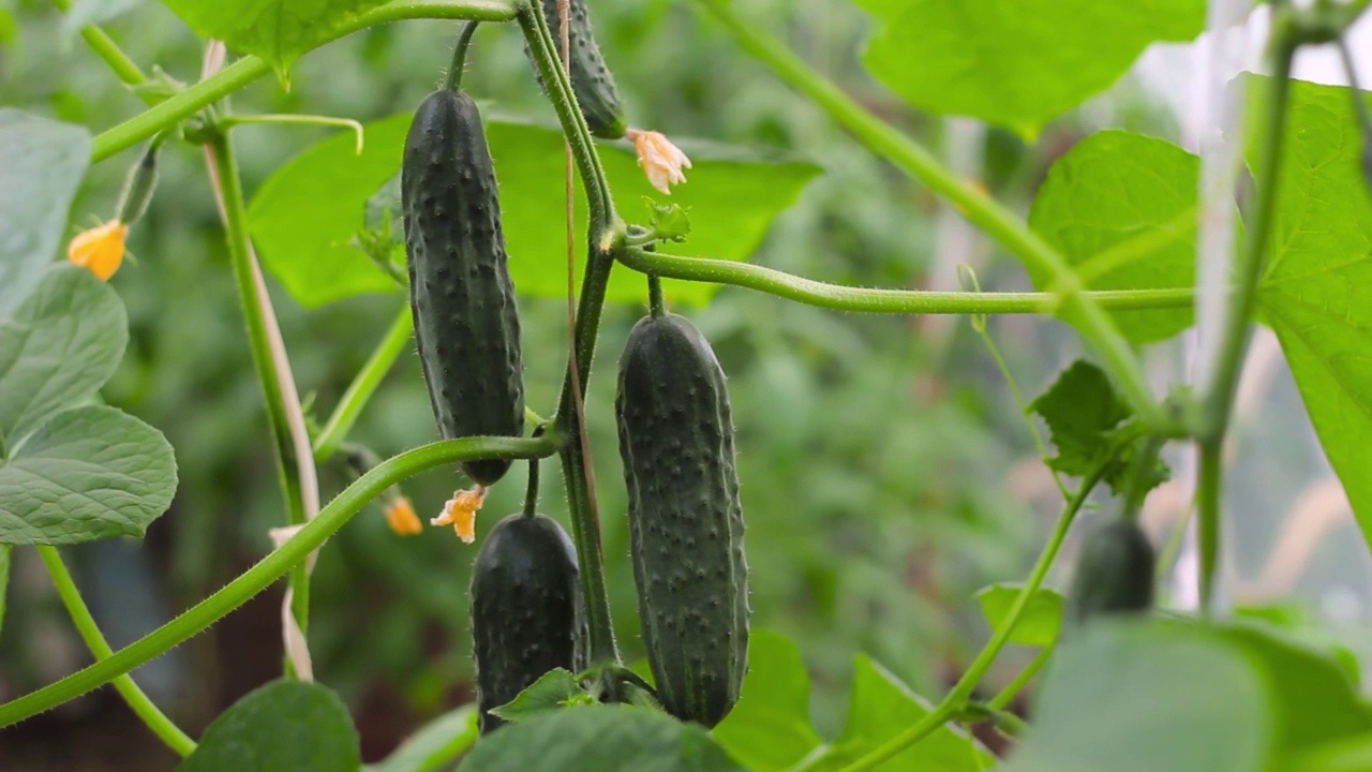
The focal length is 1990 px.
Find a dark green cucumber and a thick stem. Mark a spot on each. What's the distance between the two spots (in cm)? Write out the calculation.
Dark green cucumber: pixel (685, 517), depth ≈ 51.5 cm
Thick stem: pixel (878, 297), depth ≈ 50.0 cm
Difference across the image ≈ 7.4 cm
Depth difference = 51.5 - 50.0 = 1.5 cm
Total distance = sqrt(difference across the image^2 + depth difference^2) = sqrt(7.4^2 + 1.5^2) = 7.6 cm
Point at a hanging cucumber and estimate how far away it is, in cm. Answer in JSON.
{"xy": [463, 275], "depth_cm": 52.1}
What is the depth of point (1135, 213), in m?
0.635
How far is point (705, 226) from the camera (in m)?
0.757
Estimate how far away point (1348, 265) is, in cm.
57.4
